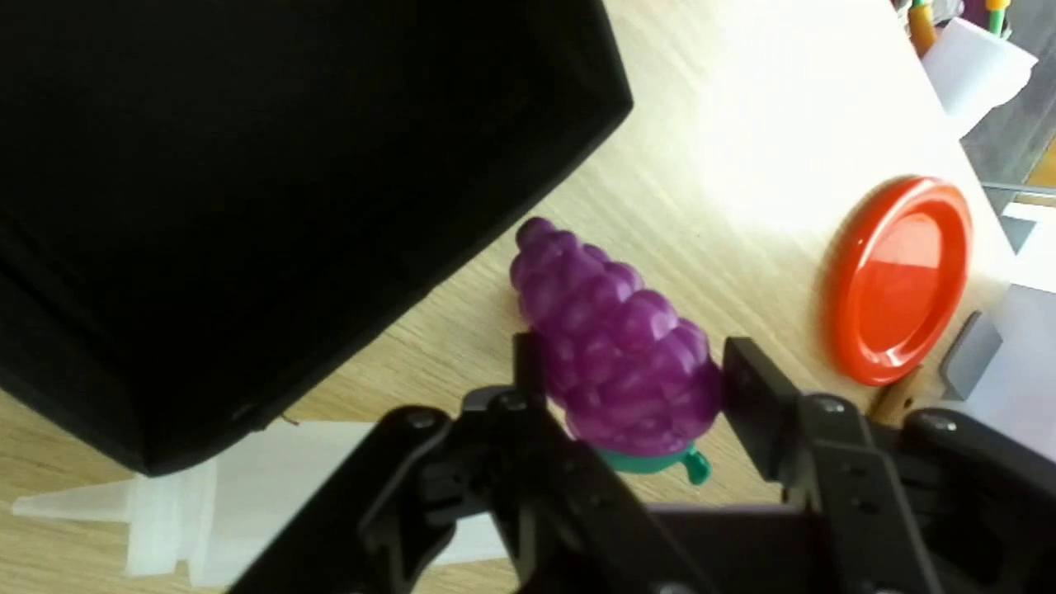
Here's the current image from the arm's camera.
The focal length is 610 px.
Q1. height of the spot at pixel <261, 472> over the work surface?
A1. approximately 26 mm

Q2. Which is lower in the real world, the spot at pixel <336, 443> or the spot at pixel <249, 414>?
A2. the spot at pixel <336, 443>

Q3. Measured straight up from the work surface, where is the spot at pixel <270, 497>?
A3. approximately 33 mm

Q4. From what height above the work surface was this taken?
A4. approximately 211 mm

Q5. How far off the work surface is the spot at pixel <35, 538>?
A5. approximately 0 mm

